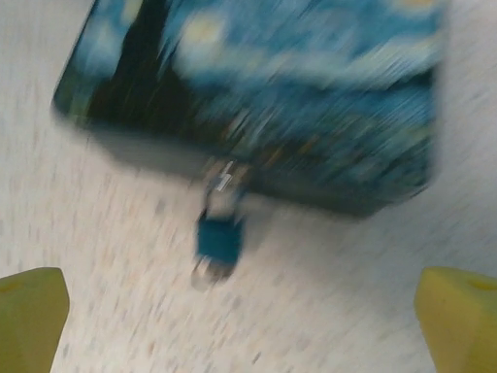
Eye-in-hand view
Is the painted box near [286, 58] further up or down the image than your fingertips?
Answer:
up
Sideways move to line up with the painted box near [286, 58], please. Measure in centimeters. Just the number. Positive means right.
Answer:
2.2
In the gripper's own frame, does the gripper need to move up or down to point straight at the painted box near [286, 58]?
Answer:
up
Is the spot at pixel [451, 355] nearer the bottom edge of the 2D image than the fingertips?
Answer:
yes
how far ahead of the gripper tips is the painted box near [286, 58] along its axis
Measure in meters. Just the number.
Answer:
0.112
